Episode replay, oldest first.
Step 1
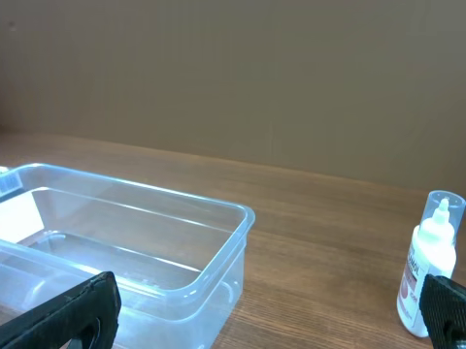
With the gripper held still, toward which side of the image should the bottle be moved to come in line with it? left
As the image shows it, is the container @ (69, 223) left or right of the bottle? left
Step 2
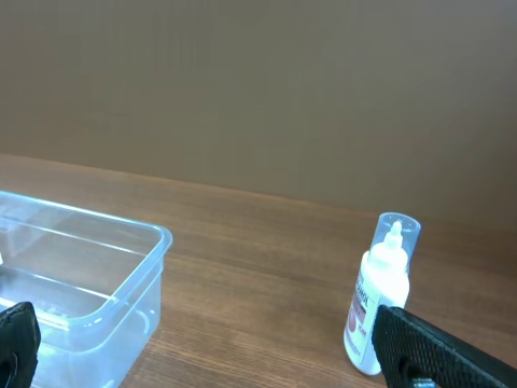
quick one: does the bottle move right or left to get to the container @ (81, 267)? left
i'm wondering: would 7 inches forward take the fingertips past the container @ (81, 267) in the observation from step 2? No
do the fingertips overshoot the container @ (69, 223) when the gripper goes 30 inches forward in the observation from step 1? Yes
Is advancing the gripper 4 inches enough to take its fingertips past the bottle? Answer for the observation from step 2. No
